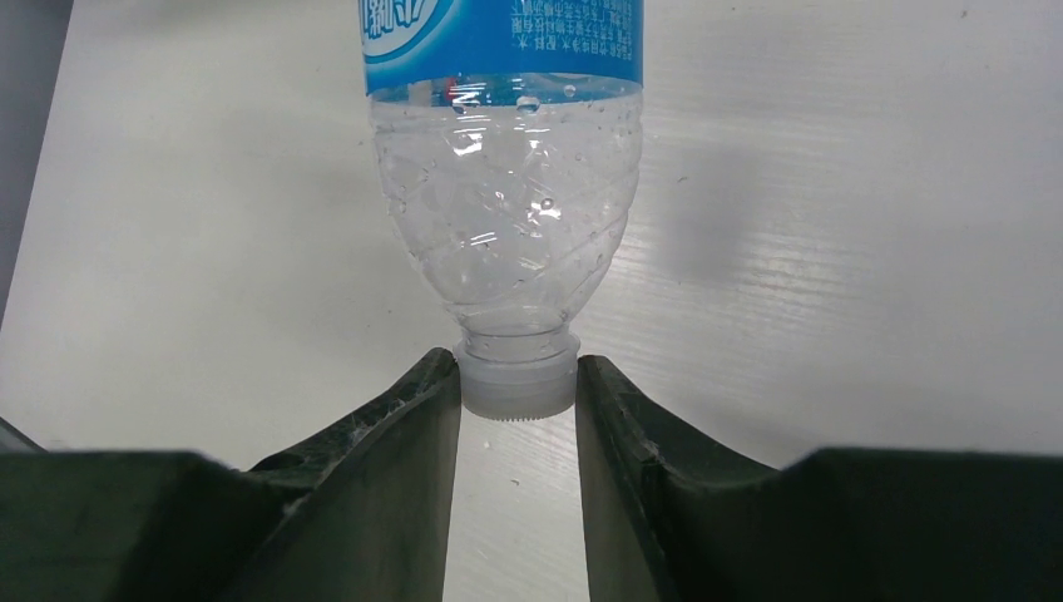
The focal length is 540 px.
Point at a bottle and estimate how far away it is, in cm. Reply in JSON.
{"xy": [503, 78], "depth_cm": 9.9}
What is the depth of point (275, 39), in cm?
38.0
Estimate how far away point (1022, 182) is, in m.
0.19
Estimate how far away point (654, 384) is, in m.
0.24
